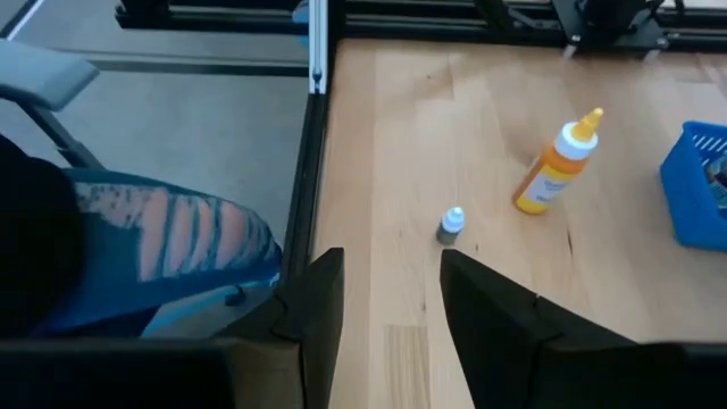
Is the yellow squeeze bottle at <559, 165> to your left, gripper-wise? Return a boolean.
Answer: False
How close are the fingertips to the tiny white-capped bottle at <452, 219>, distance-wise?
Answer: 20.7cm
